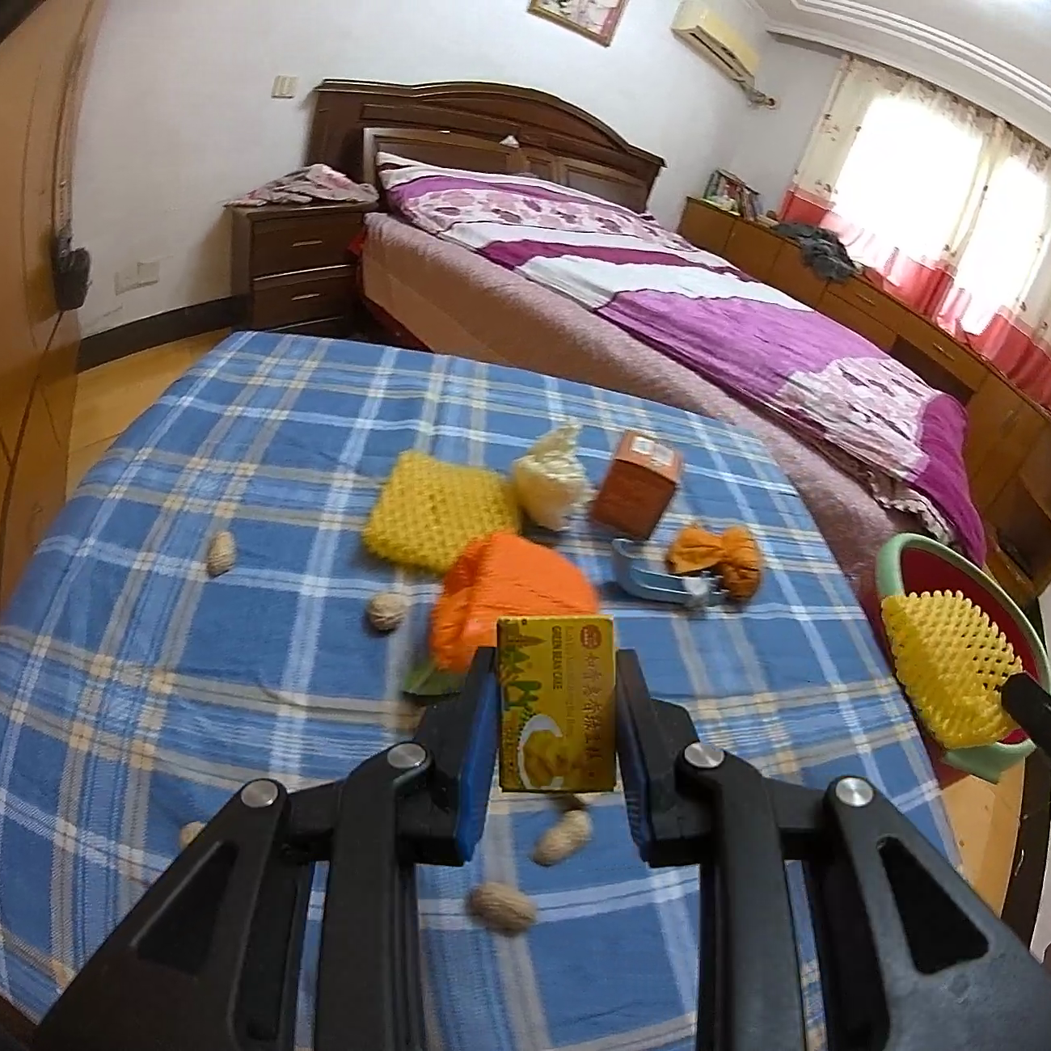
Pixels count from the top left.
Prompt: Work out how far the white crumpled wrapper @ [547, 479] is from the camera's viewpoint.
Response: 27.4 cm.

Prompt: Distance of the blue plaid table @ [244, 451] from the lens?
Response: 27.9 cm.

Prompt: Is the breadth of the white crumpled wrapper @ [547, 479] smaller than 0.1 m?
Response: Yes.

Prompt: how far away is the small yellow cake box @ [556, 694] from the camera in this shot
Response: 10.4 cm.

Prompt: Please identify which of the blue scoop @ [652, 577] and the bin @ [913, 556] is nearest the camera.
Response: The blue scoop.

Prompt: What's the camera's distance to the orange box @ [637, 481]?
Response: 30.2 cm.

